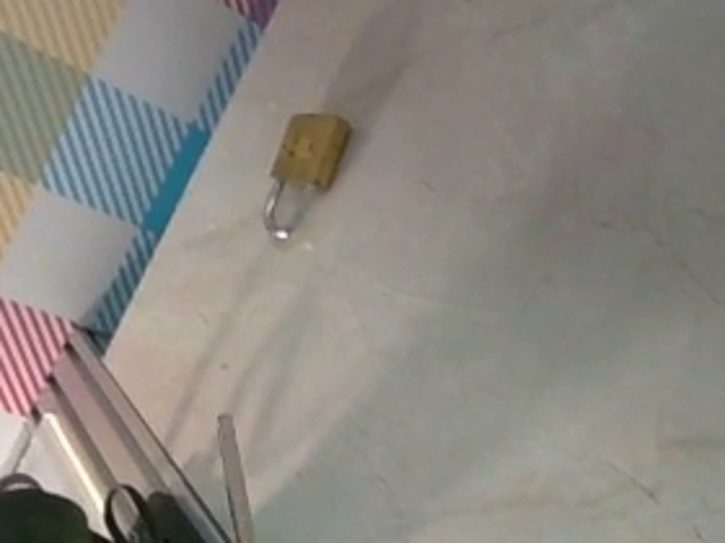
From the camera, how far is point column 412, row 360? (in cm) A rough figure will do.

roughly 47cm

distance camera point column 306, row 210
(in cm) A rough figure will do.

roughly 58cm

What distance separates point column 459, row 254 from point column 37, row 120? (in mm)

roughly 358mm

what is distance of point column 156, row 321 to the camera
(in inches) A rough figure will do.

roughly 26in

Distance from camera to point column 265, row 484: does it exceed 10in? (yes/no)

yes

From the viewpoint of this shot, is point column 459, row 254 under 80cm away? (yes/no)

yes

